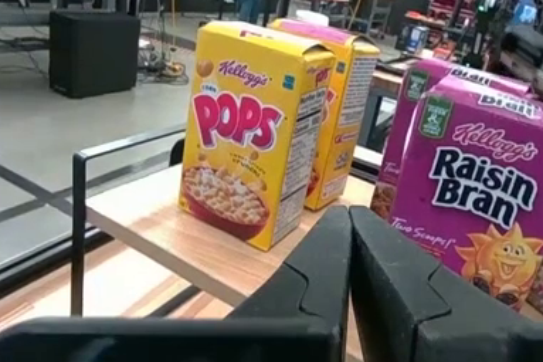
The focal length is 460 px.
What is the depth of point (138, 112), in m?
3.335
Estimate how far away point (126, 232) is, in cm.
28.9
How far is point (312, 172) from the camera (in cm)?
34.2
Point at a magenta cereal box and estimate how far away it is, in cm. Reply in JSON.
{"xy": [498, 145], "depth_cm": 21.3}
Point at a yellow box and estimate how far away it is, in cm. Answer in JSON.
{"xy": [265, 67], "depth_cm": 25.9}
